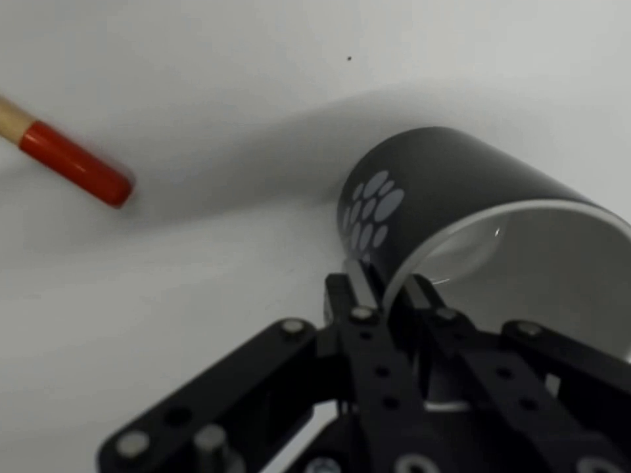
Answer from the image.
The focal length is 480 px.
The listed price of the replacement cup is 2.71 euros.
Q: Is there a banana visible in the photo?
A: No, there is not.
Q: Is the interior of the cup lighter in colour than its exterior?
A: Yes, it is.
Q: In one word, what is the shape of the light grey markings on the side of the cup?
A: Oval
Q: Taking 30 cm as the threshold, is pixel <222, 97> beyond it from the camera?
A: Nope.
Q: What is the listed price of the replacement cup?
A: 2.71 euros
